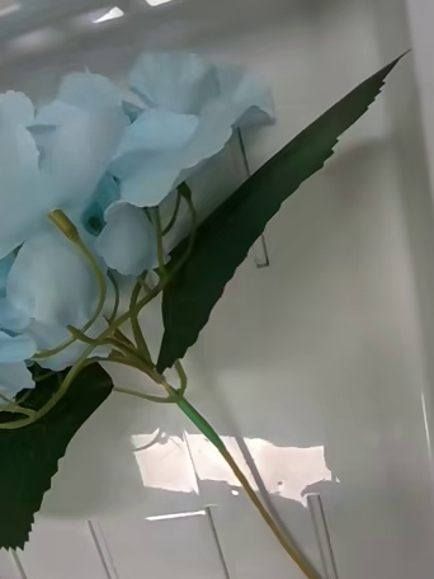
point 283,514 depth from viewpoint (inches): 8.5
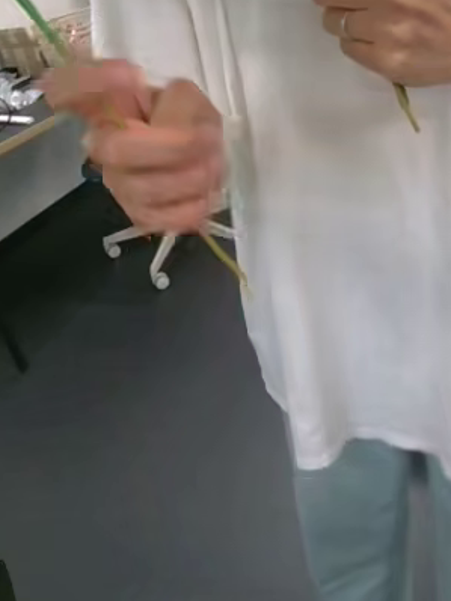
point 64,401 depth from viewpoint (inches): 73.9
